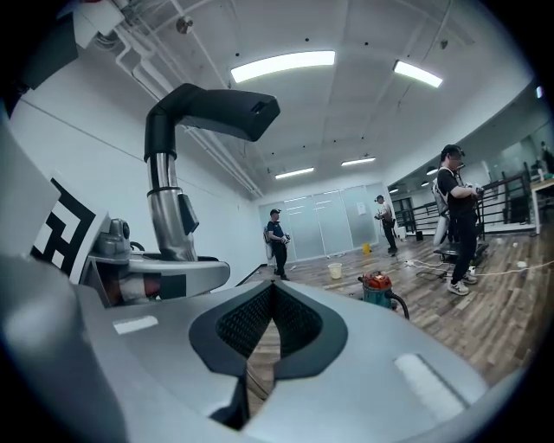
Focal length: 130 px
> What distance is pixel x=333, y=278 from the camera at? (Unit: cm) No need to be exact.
Close to 233 cm.
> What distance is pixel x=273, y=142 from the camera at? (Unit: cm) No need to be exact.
Close to 353 cm.
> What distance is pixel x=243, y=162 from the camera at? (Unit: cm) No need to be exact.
Close to 361 cm.
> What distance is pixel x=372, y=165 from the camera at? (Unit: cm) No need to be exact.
Close to 449 cm.
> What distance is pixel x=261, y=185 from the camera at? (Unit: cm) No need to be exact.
Close to 524 cm.
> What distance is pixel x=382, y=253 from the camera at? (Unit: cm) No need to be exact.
Close to 293 cm.
